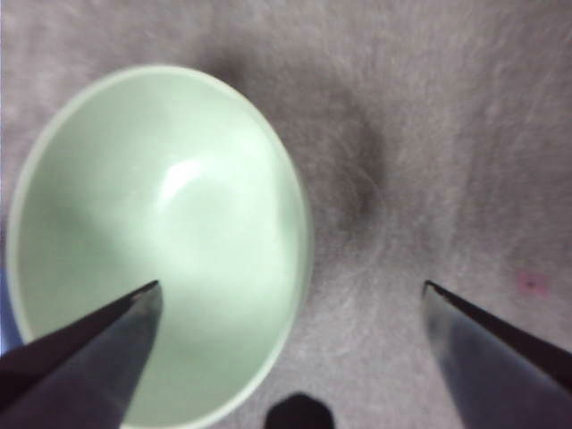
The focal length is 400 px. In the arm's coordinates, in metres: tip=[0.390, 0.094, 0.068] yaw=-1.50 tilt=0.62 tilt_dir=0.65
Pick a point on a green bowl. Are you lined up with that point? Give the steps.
Green bowl: at (159, 178)
Going straight down, the gripper lands at: (297, 290)
Offset right in the picture ≈ -0.086 m
Offset up in the picture ≈ 0.051 m
Picture right, in the arm's axes = (cos(yaw), sin(yaw)) = (cos(-1.50), sin(-1.50)) = (0.071, -0.997)
Picture up, in the arm's axes = (-sin(yaw), cos(yaw)) = (0.997, 0.071)
Move = offset right * picture right + offset up * picture up = -0.086 * (0.071, -0.997) + 0.051 * (0.997, 0.071) = (0.045, 0.089) m
New position = tip + move = (0.390, 0.094) + (0.045, 0.089) = (0.435, 0.183) m
Length of the move = sqrt(0.045^2 + 0.089^2) = 0.100 m
Lined up (within 0.02 m)? 0.100 >= 0.02, so no
